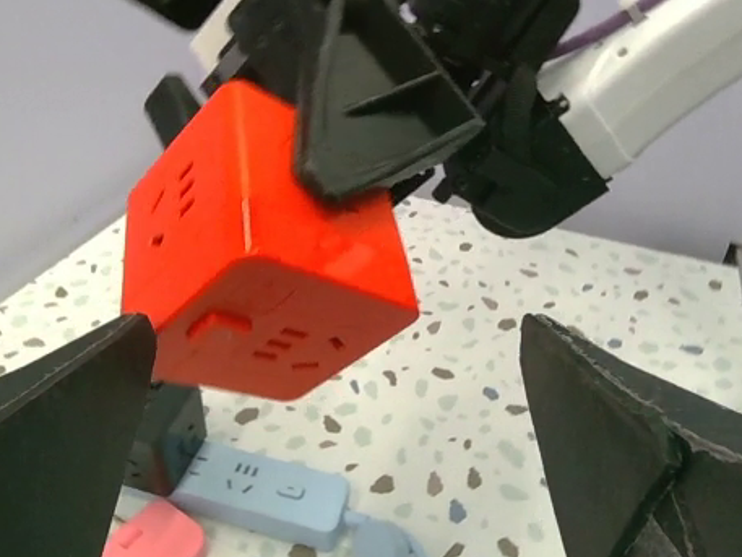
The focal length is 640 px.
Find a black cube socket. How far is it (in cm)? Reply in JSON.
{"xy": [172, 432], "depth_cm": 41.2}
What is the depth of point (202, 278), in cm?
14.4
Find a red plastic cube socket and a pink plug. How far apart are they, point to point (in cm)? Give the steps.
Red plastic cube socket: pixel (267, 289), depth: about 14.8 cm
Pink plug: pixel (155, 551), depth: about 40.6 cm
Difference across the image: about 22.8 cm
Depth difference = 40.6 - 14.8 = 25.8 cm
Straight-line distance = sqrt(difference across the image^2 + depth difference^2) = sqrt(22.8^2 + 25.8^2) = 34.4 cm
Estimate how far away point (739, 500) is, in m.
0.063
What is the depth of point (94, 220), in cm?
77.0
